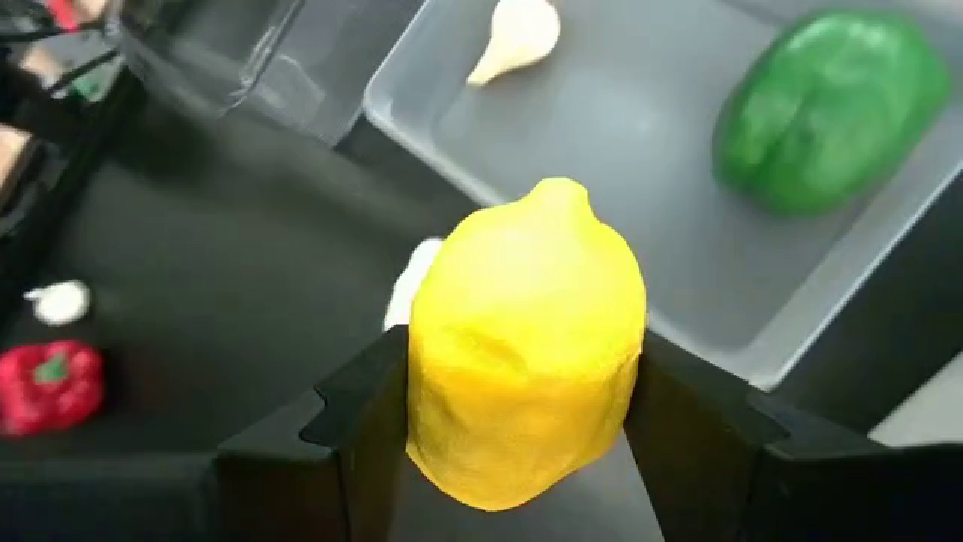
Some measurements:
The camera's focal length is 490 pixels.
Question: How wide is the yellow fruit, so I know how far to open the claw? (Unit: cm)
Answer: roughly 4.3 cm

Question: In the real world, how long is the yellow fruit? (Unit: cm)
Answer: roughly 6.1 cm

